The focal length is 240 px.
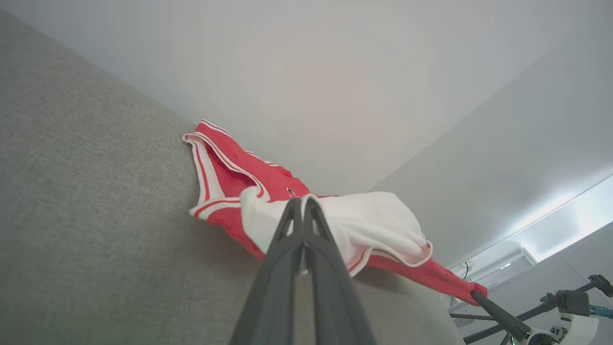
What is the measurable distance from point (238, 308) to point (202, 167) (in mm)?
141

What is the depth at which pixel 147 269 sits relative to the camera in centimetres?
14.8

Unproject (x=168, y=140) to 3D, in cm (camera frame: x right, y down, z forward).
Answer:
(-14.4, -2.5, 24.9)

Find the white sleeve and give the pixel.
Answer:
(363,225)

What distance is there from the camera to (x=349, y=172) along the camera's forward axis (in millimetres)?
681

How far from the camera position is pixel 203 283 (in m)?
0.167

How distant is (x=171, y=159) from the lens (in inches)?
9.08

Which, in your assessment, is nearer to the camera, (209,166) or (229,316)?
(229,316)

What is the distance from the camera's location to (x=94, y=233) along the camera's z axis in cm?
14.2

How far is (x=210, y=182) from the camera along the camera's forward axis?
0.782 ft

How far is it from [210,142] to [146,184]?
103 millimetres

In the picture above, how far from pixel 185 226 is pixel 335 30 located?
44.2cm

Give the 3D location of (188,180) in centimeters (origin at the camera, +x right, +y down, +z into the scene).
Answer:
(-11.1, 1.6, 22.6)

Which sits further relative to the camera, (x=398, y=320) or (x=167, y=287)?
(x=398, y=320)

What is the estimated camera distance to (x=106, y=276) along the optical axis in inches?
5.16

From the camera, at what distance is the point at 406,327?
1.083ft

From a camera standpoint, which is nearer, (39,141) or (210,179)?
(39,141)

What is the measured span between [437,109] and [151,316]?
0.674 meters
